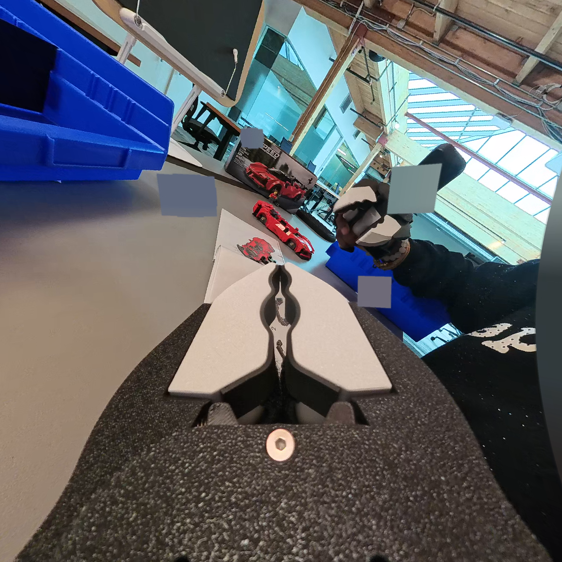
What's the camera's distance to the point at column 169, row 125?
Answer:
About 11.1 inches.
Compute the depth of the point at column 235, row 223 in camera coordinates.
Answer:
About 16.7 inches.
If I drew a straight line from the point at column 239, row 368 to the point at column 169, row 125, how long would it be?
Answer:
About 12.7 inches.
